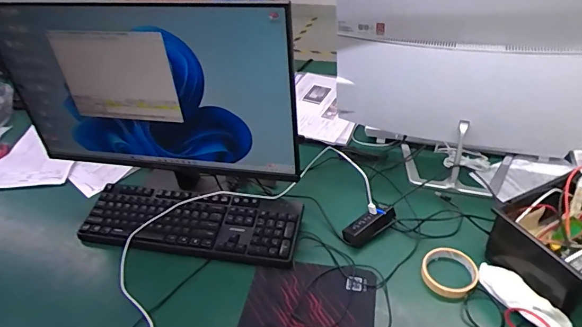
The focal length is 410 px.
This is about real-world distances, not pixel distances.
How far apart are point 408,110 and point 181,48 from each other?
1.670 feet

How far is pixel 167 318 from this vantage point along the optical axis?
677 millimetres

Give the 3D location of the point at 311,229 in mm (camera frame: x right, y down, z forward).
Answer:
(42, 134, 819)

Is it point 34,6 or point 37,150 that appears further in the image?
point 37,150

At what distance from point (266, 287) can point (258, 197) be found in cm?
20.4

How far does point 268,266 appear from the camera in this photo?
72.9 centimetres

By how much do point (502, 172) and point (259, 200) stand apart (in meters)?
0.541

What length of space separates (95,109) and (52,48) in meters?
0.159

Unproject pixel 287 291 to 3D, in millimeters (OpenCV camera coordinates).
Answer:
(-7, 217, 689)

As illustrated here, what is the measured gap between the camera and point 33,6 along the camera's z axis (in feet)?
2.509

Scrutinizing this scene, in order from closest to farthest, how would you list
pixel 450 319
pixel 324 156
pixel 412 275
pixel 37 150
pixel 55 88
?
pixel 450 319
pixel 412 275
pixel 55 88
pixel 324 156
pixel 37 150

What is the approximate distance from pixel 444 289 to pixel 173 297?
0.462 m

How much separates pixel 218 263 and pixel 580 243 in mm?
613

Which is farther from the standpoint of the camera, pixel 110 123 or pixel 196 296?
pixel 110 123

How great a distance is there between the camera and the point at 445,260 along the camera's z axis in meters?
0.725

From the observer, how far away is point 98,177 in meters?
1.024

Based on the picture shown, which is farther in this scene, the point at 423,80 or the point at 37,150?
the point at 37,150

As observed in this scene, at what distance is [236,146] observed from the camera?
29.11 inches

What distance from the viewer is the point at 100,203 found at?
881 millimetres

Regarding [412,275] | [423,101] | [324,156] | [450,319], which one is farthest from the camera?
[324,156]

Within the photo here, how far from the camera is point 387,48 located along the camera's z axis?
82.3 cm

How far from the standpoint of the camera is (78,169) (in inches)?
40.75

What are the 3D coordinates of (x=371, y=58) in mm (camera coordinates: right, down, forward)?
(169, -219, 847)
